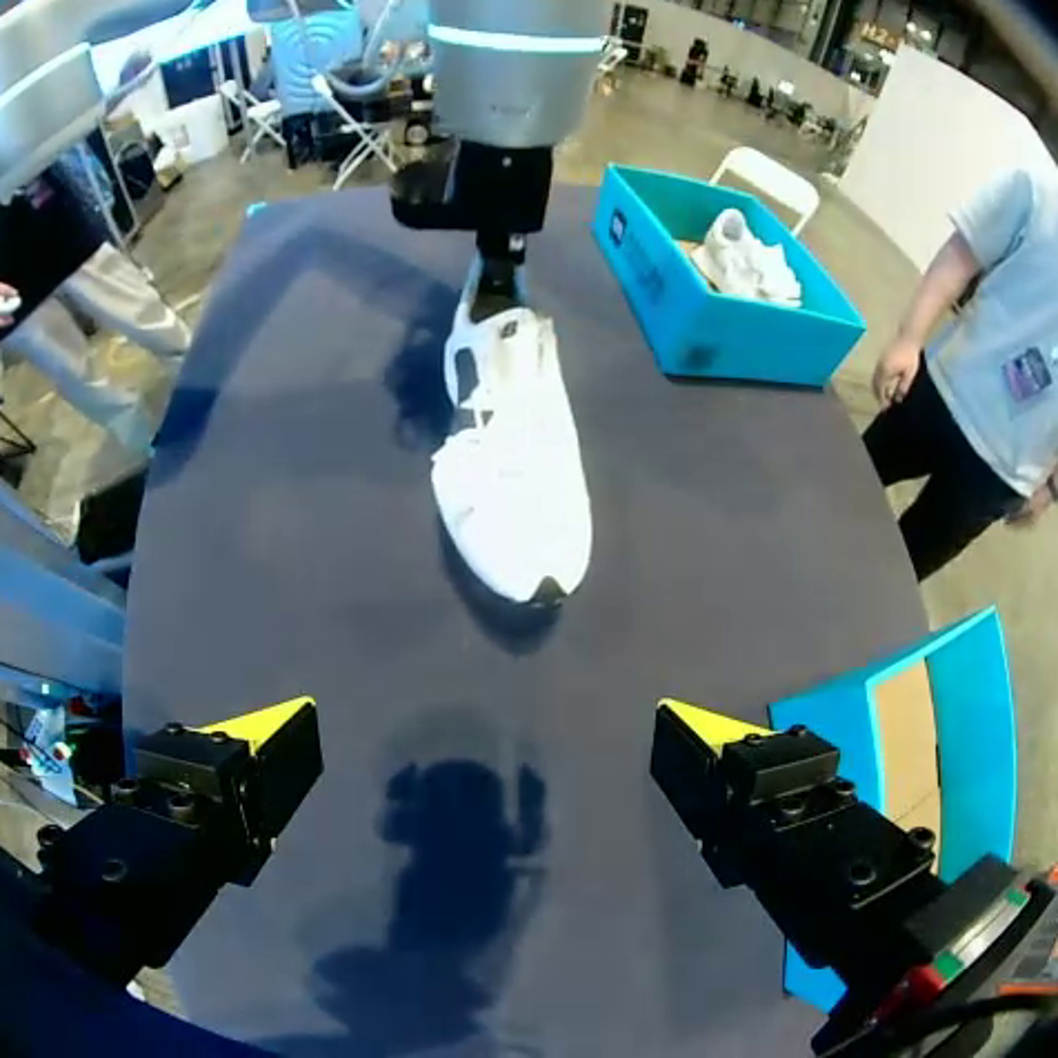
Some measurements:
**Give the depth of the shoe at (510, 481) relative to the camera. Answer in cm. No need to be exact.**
~31 cm

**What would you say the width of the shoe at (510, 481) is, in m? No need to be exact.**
~0.10 m

